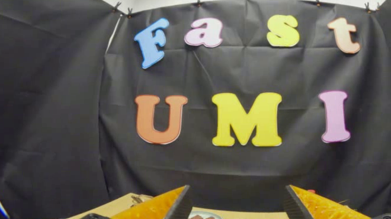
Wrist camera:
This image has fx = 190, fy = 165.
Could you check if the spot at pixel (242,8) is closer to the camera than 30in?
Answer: no
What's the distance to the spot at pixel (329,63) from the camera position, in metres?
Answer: Around 0.796m.
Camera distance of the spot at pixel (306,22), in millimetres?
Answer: The camera is 871mm from the spot at pixel (306,22).
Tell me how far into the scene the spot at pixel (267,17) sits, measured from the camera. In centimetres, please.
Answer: 94.5cm from the camera.
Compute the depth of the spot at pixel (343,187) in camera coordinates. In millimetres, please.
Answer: Maybe 707mm.
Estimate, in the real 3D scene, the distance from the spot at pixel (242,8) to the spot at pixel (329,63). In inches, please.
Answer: Roughly 25.6in in a straight line.
